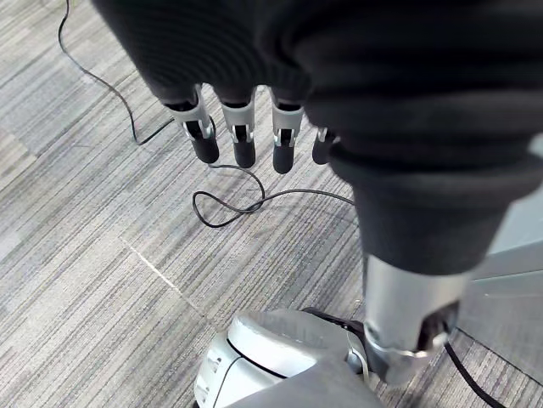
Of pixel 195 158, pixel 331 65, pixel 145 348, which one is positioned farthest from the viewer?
pixel 195 158

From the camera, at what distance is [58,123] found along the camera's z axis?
63.4 cm

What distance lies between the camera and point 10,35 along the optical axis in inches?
29.54

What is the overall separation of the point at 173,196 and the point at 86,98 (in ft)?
1.250

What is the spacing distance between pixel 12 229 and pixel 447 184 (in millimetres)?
792

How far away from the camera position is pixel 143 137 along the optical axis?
0.604m

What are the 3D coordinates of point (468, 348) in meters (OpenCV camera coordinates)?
(0.323, 0.229, 0.435)

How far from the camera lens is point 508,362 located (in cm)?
41.9

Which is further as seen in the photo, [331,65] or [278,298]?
[278,298]

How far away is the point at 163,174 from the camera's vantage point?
0.571 metres

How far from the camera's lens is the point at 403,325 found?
0.305 feet

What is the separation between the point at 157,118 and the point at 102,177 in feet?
0.605

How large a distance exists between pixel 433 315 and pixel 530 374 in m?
0.509

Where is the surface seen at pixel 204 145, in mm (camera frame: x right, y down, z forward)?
(-46, -41, 157)

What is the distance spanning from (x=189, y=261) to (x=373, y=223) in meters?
0.496

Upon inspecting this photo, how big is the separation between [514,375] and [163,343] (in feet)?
1.971

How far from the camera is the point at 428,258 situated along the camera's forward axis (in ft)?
0.209

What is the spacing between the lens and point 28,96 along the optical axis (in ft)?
2.194

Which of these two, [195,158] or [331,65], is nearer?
[331,65]

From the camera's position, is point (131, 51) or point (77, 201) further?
point (77, 201)

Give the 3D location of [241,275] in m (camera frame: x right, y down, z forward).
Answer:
(-0.071, 0.120, 0.494)

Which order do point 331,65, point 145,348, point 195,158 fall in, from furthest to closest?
point 195,158 → point 145,348 → point 331,65

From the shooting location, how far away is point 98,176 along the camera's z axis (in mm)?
580
